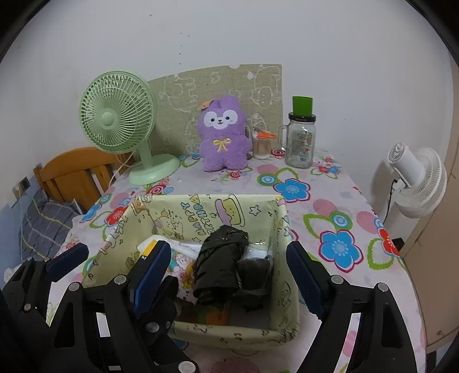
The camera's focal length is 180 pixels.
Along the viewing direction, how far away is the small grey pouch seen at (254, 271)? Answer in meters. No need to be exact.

Roughly 0.16 m from the viewpoint.

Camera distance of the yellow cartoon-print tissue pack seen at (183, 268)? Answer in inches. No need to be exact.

Depth: 7 in.

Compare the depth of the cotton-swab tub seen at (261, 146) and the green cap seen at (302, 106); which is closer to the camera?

The green cap, it seems.

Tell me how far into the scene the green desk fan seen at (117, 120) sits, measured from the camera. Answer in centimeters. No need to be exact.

Looks like 31 cm.

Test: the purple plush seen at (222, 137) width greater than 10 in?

no

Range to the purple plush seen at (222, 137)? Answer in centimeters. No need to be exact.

Close to 43 cm.

